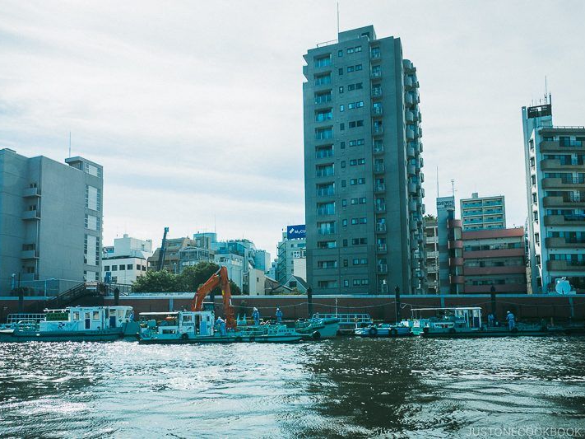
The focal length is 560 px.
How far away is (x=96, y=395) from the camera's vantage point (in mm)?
22611

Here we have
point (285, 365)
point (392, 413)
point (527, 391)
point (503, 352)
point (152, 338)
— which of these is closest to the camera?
point (392, 413)

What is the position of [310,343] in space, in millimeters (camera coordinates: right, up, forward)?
(1545, -10666, 48226)

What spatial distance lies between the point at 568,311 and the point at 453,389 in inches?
2169

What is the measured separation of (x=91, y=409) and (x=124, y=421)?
2.51m

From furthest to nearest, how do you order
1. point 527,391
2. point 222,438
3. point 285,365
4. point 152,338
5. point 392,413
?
1. point 152,338
2. point 285,365
3. point 527,391
4. point 392,413
5. point 222,438

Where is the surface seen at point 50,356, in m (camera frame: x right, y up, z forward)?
(-17.35, -9.80, 39.94)

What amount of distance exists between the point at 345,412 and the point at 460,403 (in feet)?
14.6

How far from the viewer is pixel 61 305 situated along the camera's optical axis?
231 ft

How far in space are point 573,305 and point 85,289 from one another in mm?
62209

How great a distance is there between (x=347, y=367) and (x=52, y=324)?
3830 centimetres

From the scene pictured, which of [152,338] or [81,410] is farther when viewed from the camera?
[152,338]

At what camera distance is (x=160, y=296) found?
7329 centimetres

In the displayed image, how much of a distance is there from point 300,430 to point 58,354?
30329 mm

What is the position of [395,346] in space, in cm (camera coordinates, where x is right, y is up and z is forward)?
(820, -1012, 4501)

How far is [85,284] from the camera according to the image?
242 ft

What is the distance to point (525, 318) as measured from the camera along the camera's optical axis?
69.7 m

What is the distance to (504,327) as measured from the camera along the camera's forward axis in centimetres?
5816

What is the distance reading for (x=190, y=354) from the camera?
133 ft

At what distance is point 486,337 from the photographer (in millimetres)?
56206

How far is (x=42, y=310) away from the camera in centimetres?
7144

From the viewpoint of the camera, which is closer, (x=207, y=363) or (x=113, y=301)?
(x=207, y=363)

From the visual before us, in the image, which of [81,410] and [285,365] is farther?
[285,365]
